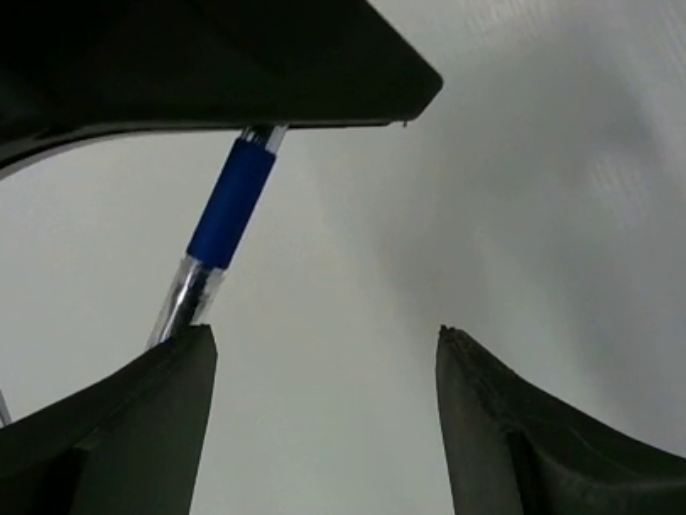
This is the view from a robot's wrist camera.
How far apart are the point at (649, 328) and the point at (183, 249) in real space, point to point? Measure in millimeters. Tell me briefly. Around 324 mm, point to point.
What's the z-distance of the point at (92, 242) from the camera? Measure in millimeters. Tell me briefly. Around 546 mm.
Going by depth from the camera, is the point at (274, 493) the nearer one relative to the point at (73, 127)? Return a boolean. false
